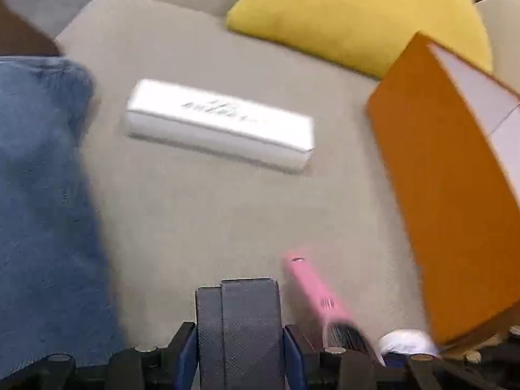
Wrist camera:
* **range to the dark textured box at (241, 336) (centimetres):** 13.6
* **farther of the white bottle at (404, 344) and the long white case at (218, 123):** long white case
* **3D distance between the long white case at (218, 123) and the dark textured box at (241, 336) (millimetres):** 198
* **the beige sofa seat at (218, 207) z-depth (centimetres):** 27.6
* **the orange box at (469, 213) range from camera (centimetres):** 25.8
